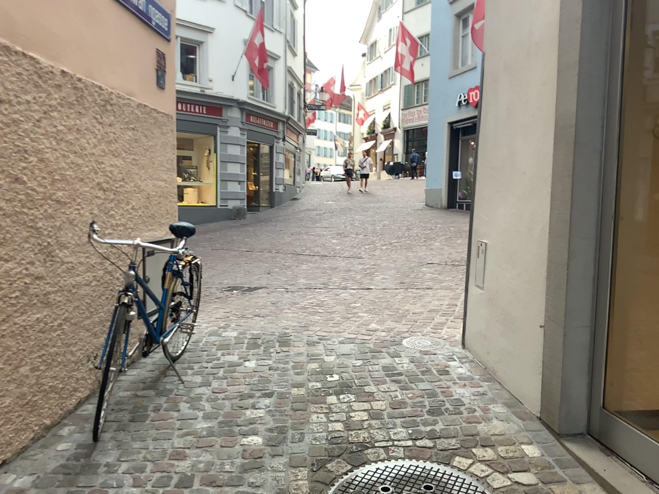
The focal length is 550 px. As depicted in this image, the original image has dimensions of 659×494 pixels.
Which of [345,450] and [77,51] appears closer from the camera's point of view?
[345,450]

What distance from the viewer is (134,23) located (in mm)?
3629

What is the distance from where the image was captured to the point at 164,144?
4.23 m

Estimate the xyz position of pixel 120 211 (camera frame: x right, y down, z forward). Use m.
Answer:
(-1.29, -0.23, 3.47)

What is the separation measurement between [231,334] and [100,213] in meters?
1.37

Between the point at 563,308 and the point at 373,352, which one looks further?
the point at 373,352

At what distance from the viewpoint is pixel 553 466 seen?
2.32 m

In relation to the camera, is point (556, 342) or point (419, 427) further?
point (419, 427)

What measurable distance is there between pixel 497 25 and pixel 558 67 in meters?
0.88

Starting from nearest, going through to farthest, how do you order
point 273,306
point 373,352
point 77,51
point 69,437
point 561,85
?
point 561,85 < point 69,437 < point 77,51 < point 373,352 < point 273,306

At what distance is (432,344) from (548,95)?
1.84m

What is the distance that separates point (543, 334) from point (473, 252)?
1024mm

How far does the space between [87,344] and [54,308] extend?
0.42 meters

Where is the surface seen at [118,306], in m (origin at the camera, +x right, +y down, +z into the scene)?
(-1.00, 0.29, 2.65)

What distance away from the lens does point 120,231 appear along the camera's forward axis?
345 cm

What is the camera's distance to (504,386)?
3.07 meters

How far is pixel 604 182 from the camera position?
254cm

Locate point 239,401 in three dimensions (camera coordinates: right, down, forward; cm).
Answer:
(-46, 84, 299)

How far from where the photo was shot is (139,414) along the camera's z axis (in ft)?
9.30

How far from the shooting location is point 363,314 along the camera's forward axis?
4.55 m

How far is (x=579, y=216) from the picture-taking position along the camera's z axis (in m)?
2.45

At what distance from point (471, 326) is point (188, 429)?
1.89m

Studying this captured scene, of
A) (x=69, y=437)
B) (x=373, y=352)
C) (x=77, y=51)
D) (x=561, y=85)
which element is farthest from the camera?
(x=373, y=352)
